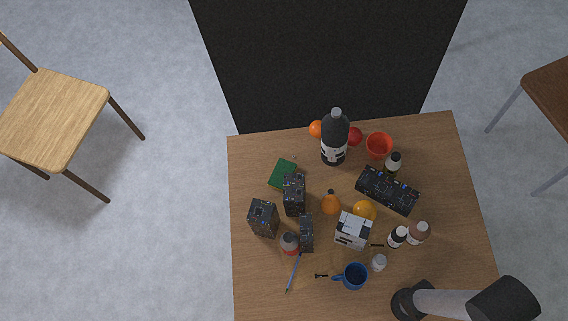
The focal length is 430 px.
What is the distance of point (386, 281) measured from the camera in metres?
1.339

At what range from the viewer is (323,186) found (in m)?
1.478

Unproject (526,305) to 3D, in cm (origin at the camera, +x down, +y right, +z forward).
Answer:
(23.0, 38.4, 67.8)

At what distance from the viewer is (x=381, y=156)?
1451 mm

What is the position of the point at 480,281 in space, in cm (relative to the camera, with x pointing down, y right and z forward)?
(37.2, 60.5, 131.8)

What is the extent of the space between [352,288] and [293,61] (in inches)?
31.79

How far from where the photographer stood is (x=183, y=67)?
2.502 m

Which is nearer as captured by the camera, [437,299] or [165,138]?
[437,299]

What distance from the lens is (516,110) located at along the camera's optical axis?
2230 mm

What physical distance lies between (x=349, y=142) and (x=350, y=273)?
440 mm

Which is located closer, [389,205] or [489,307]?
[489,307]

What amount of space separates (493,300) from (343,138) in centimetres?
71.4

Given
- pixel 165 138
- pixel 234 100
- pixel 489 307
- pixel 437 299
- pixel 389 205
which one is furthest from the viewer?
pixel 165 138

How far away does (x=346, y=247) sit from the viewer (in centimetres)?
138.9

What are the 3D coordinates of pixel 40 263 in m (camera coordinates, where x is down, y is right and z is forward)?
(0.503, -1.192, 2.097)

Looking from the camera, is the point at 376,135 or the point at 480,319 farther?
the point at 376,135

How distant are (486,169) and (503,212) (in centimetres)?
22.6

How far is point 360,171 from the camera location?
4.889 feet

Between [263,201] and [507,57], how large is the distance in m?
1.827

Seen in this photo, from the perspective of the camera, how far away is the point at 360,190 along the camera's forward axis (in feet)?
4.740

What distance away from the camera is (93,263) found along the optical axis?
2076mm

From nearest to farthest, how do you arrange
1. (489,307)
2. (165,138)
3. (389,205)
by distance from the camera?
(489,307) → (389,205) → (165,138)

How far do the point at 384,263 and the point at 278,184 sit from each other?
1.419 ft
